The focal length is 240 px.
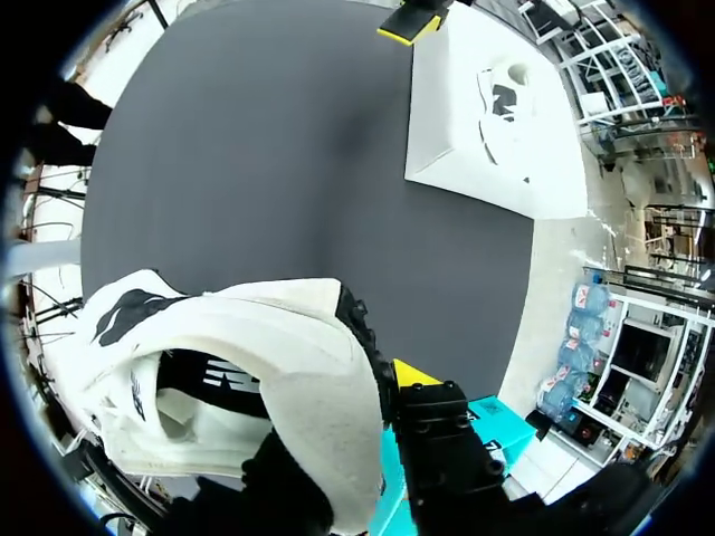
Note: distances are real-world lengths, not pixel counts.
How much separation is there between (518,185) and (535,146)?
0.185m

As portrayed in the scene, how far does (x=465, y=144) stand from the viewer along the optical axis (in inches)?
7.74

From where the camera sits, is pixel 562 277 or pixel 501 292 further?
pixel 562 277

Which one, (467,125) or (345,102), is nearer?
(345,102)

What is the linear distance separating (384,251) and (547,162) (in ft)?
1.187

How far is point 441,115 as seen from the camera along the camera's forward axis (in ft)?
0.697

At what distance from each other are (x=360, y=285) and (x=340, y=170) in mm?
168

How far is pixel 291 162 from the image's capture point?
28.9cm

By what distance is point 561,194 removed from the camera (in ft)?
0.810

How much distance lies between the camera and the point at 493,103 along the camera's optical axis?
324 mm

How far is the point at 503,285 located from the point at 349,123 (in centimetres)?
39.5

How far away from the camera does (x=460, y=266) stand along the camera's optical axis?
37.5cm

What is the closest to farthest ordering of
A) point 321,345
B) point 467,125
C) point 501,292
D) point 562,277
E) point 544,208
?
point 321,345 → point 544,208 → point 467,125 → point 501,292 → point 562,277

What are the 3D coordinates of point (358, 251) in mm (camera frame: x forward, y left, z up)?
(329, 23, 33)

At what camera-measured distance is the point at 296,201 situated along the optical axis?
0.299 metres

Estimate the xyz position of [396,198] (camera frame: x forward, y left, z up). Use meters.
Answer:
(0.333, -0.032, 0.113)

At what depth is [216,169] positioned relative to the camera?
260 mm

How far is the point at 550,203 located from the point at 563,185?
0.149ft

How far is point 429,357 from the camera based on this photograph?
385 millimetres

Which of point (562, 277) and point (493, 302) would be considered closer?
point (493, 302)

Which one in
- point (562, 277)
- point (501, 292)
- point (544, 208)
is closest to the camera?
point (544, 208)

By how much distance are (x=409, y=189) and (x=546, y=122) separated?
334 millimetres

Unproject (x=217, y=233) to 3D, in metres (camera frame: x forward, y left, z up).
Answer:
(0.275, 0.222, 0.058)
